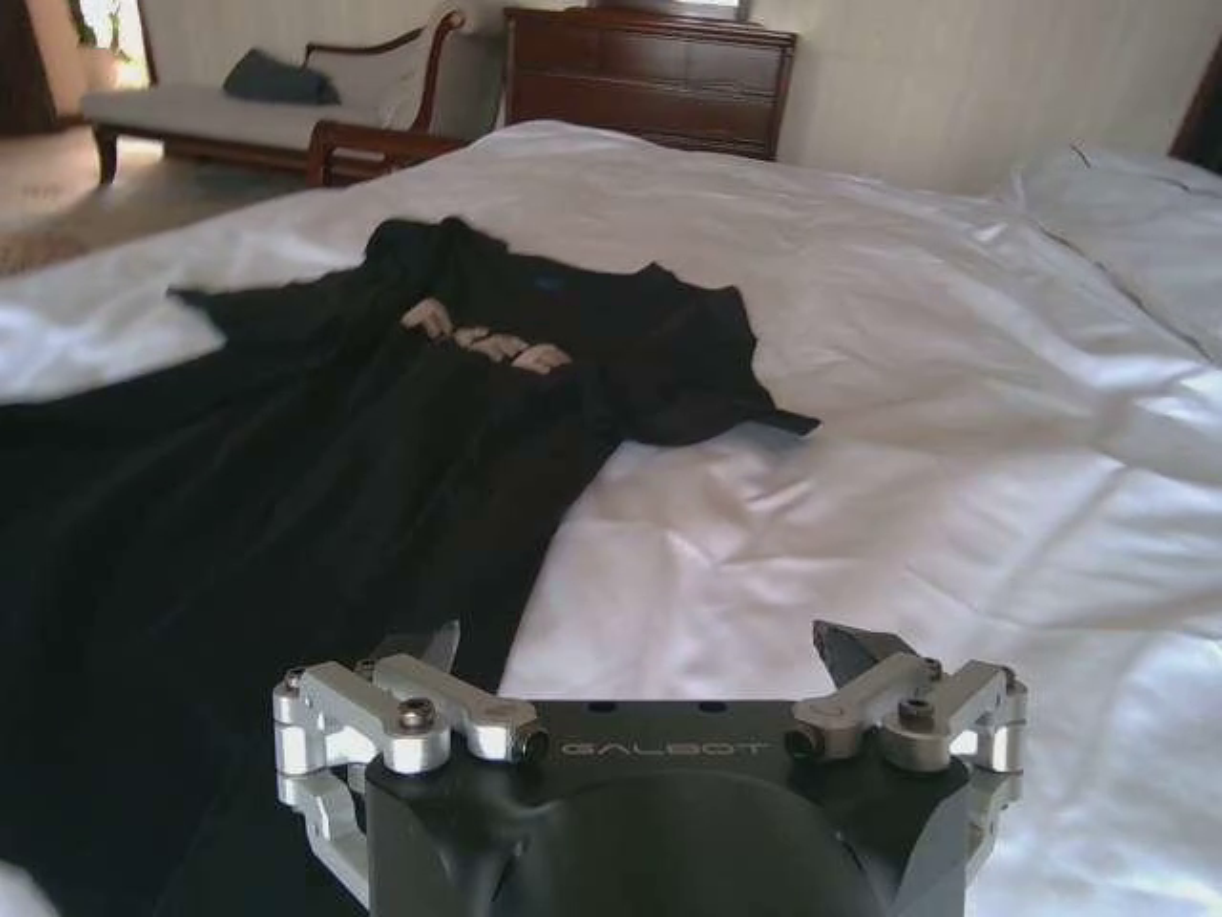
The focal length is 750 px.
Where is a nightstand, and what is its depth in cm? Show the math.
Position in the image: (690, 85)
Endpoints: (508, 58), (786, 95)
Apparent size = sqrt((786 - 508)^2 + (95 - 58)^2) = 280 px
Real size: about 113.0 cm
Depth = focal length * real size / apparent size = 750 * 113.0 / 280 = 302.7 cm
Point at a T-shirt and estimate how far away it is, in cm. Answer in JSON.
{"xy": [363, 472], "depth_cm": 42.9}
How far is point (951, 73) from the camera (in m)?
3.078
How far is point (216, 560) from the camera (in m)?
0.360
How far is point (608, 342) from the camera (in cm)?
63.8
